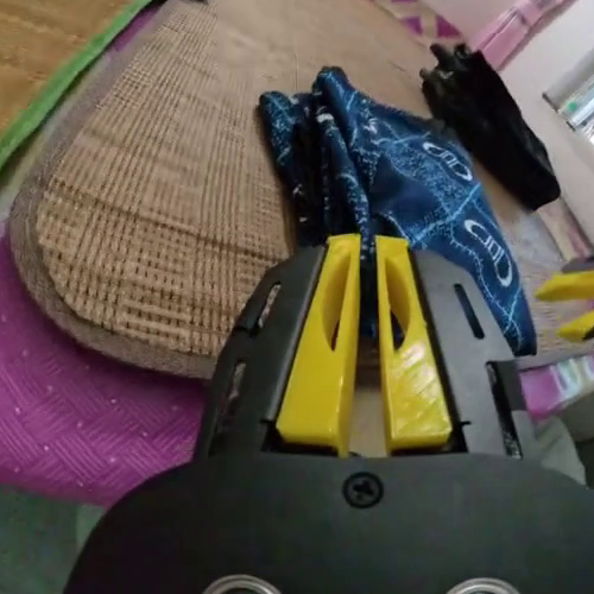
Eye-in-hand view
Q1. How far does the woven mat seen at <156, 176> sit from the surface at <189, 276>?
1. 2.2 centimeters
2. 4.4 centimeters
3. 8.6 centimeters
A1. 3. 8.6 centimeters

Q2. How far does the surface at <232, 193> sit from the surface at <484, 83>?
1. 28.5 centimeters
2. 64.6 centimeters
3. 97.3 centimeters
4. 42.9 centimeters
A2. 2. 64.6 centimeters

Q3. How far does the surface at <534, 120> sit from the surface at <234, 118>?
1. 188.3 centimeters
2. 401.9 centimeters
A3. 1. 188.3 centimeters

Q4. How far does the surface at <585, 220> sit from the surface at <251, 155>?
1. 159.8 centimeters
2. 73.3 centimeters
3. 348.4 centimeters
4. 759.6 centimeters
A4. 1. 159.8 centimeters

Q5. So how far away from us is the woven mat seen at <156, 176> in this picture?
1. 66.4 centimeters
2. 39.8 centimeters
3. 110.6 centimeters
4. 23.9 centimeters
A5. 4. 23.9 centimeters

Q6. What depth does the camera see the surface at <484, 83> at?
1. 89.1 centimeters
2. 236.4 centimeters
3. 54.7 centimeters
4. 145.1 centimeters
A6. 3. 54.7 centimeters

